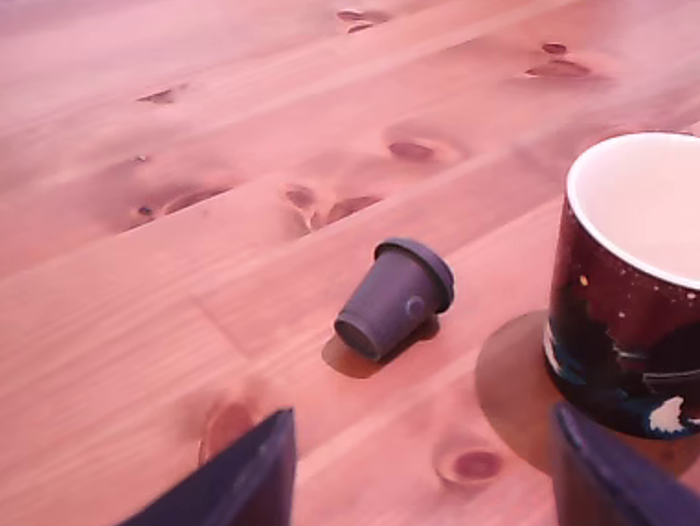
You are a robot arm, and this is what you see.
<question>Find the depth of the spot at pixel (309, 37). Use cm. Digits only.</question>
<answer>50.1</answer>
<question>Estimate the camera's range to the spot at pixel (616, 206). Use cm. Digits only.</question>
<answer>30.3</answer>
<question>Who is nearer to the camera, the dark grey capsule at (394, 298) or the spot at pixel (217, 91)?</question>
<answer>dark grey capsule at (394, 298)</answer>
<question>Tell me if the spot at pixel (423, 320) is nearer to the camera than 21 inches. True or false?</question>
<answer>true</answer>
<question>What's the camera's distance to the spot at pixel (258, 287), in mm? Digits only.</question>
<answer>340</answer>
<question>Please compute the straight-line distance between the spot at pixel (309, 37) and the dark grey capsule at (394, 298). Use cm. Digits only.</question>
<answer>25.1</answer>
